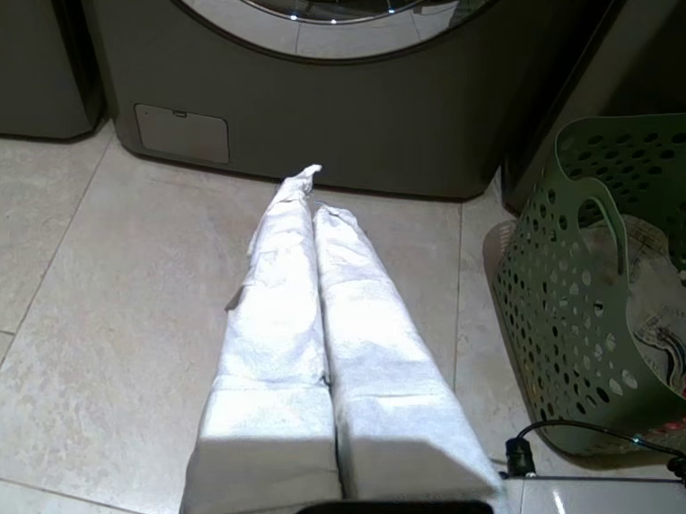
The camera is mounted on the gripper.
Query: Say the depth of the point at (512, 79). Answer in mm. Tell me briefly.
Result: Roughly 831 millimetres.
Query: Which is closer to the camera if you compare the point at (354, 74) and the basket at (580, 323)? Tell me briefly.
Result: Looks like the basket at (580, 323).
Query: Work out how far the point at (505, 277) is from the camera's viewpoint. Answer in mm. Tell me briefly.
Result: Approximately 921 millimetres.
